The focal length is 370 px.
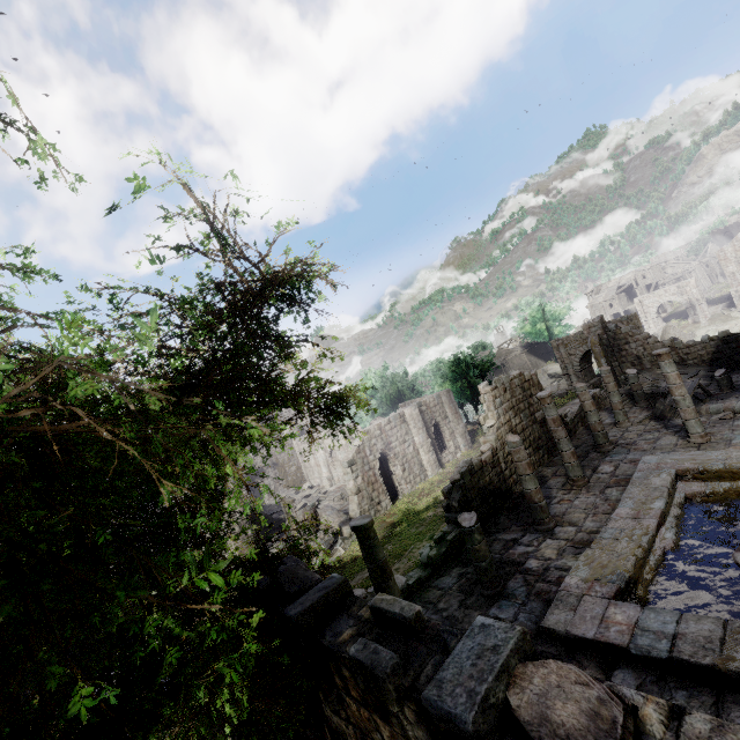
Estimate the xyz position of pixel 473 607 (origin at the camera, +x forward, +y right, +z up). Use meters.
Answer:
(10.49, 2.93, -6.74)

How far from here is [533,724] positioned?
223cm

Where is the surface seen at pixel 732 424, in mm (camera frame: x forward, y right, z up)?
(15352, 15040, -2279)

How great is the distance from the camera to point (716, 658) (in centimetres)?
634

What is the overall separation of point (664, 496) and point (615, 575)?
13.9 feet

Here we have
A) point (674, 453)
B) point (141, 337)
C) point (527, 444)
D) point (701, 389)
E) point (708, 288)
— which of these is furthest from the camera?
point (708, 288)

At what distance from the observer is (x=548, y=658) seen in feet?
26.4

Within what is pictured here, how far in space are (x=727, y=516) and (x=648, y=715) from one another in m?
12.3

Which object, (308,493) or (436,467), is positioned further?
(308,493)

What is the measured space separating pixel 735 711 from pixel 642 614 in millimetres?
2021

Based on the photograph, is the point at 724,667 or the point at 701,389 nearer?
the point at 724,667

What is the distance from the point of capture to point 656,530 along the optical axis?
34.8ft

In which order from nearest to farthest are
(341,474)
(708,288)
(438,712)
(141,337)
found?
1. (141,337)
2. (438,712)
3. (341,474)
4. (708,288)

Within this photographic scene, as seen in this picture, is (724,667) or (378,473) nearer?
(724,667)

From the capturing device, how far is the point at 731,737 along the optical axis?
1908 mm

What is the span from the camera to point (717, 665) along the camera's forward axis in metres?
6.23

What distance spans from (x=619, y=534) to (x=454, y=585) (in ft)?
16.7

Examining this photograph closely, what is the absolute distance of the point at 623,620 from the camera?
784 centimetres

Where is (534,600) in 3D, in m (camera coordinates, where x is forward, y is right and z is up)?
(9.83, 4.38, -6.13)

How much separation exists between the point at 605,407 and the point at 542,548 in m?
16.4

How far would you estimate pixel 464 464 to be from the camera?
1516cm

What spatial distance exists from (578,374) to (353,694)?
41.2 metres

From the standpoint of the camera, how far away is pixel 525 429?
18375 mm
